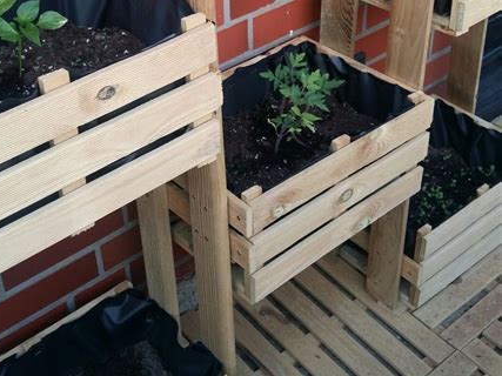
- Quick check: width of the wooden planter box at <320, 196>? Roughly is fine.
- 0.4 m
- What's the straight distance from the wooden planter box at <320, 196> over to the vertical wooden post at <209, 196>? Roughly is fine.
- 0.2 m
- distance from camera to the vertical wooden post at <209, 196>? Roughly is fine.
- 1.6 m
